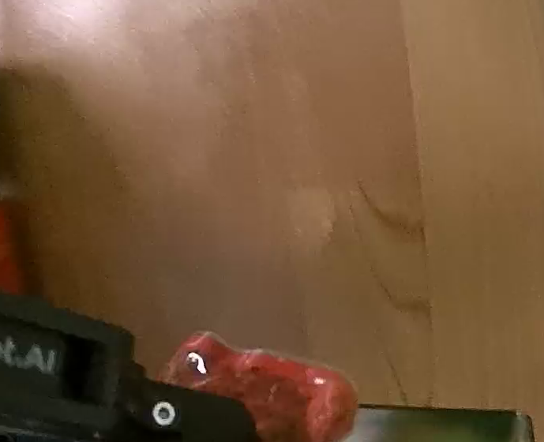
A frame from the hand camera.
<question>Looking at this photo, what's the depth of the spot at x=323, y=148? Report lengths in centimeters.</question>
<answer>36 centimeters</answer>
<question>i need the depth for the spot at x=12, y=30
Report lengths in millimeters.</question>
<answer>439 millimeters</answer>
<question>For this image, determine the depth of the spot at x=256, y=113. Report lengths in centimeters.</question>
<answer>38 centimeters</answer>
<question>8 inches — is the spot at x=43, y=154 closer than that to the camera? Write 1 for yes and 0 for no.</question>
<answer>0</answer>
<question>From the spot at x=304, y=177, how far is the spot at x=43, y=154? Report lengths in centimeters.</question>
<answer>22 centimeters</answer>
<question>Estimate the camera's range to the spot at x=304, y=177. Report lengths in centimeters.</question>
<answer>37 centimeters</answer>
